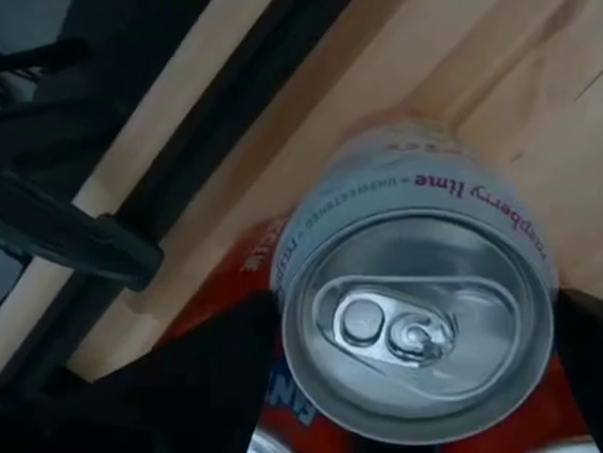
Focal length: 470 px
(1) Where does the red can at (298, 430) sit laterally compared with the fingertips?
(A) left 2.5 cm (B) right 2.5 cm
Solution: (A)
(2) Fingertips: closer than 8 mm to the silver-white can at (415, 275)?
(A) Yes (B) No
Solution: (B)
